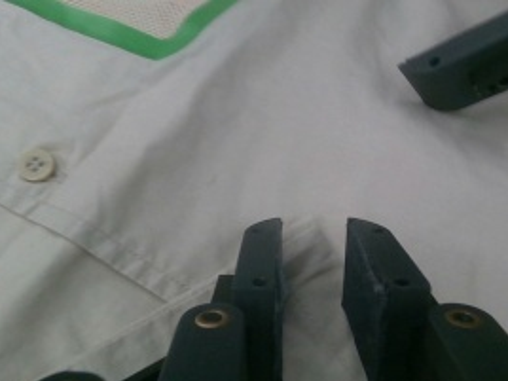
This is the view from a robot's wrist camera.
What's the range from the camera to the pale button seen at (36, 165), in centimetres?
11.9 centimetres.
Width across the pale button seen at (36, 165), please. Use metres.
Best guess: 0.011 metres.
